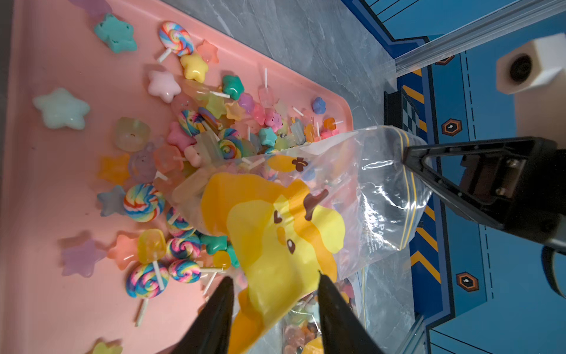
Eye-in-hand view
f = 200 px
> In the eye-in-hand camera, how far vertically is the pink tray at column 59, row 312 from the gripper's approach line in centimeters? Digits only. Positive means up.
-3.6
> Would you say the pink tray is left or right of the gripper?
left
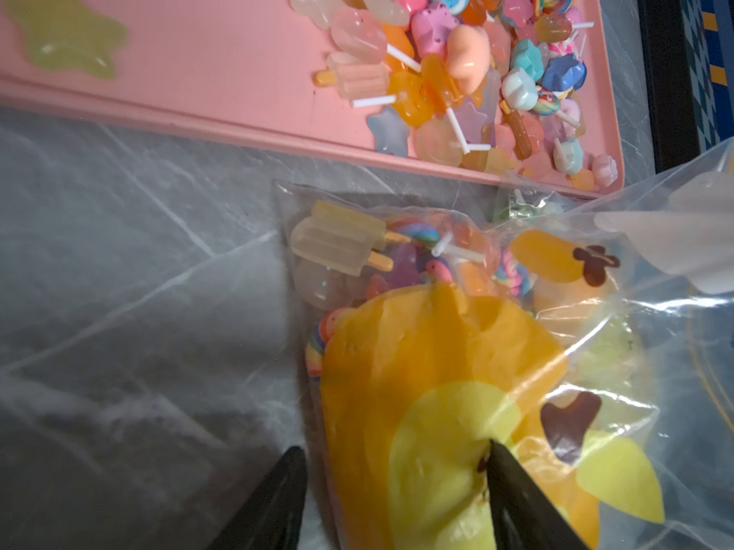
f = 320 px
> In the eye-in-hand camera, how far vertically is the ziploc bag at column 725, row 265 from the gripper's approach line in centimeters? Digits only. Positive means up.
+4.7
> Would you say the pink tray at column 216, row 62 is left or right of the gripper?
left
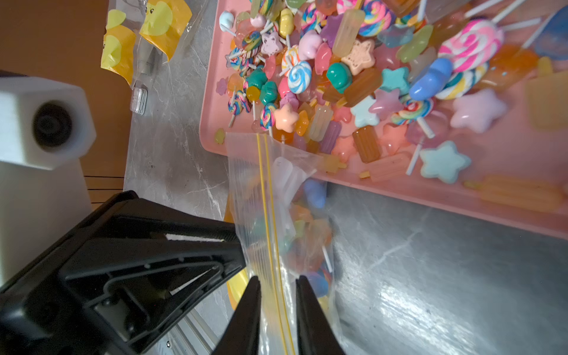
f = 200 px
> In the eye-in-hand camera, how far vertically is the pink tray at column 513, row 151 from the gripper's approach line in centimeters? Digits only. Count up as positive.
+4.8
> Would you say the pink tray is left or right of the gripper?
right
